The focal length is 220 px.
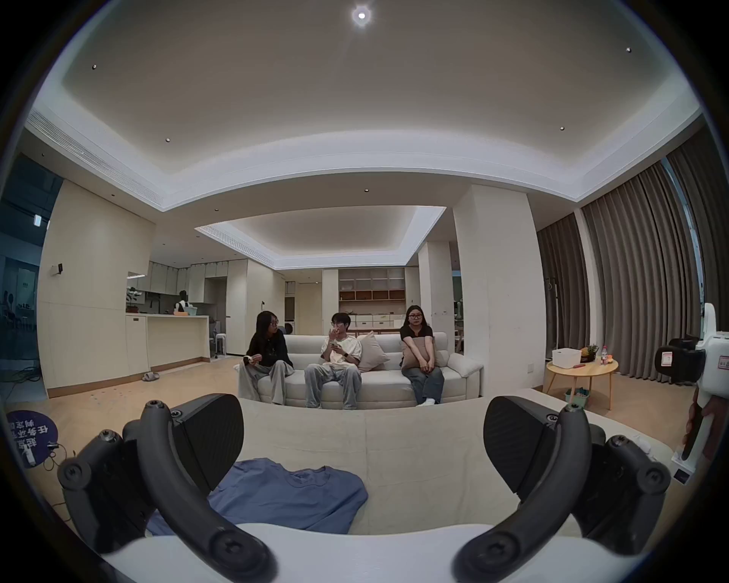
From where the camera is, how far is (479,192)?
196.3cm

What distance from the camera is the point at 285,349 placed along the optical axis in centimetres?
222.8

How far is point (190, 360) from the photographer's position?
123.11 inches

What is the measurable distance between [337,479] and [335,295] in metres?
5.653

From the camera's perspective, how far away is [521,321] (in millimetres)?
1823

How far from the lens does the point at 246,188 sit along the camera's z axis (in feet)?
6.359

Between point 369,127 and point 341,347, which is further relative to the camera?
point 341,347

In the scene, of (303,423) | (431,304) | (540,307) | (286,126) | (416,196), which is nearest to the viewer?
(303,423)

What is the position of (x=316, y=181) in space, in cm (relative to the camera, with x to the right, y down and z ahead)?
(-49.5, -113.9, 199.2)

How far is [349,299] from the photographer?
6018 mm

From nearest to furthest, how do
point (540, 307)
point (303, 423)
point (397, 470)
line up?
point (397, 470) → point (303, 423) → point (540, 307)

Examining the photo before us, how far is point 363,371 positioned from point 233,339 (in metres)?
3.791

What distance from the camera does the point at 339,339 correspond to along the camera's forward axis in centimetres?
246.8

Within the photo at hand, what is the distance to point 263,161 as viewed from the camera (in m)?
1.948

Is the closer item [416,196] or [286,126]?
[286,126]

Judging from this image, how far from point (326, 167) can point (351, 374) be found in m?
1.988

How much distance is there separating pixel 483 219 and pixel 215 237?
13.510 feet

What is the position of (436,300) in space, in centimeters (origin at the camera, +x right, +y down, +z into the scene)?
(135.7, 15.5, 391.6)

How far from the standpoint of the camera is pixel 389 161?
73.85 inches

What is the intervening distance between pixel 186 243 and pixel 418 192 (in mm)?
4191

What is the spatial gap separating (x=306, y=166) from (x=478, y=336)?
2.491 metres

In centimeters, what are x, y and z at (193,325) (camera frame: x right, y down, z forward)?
(-334.3, 64.4, 332.0)

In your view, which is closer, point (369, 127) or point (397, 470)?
point (397, 470)
